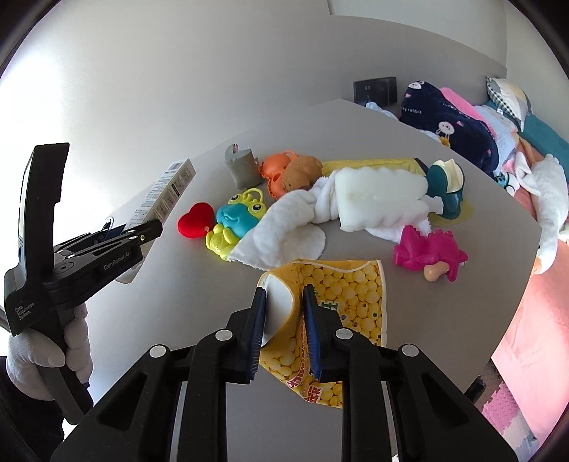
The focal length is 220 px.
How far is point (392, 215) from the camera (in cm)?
15.7
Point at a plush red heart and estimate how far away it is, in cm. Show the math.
Pixel: (195, 219)
Opposite edges: (183, 236), (212, 207)
Size in pixels = sqrt((212 - 183)^2 + (236 - 207)^2) = 41 px
Actual size ≈ 4.7 cm
Distance = focal length * actual size / size in pixels = 220 * 4.7 / 41 = 25.2 cm
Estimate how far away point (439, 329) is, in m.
0.135
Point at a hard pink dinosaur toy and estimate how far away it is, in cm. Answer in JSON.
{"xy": [430, 254], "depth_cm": 14.2}
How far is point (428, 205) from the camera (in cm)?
16.0
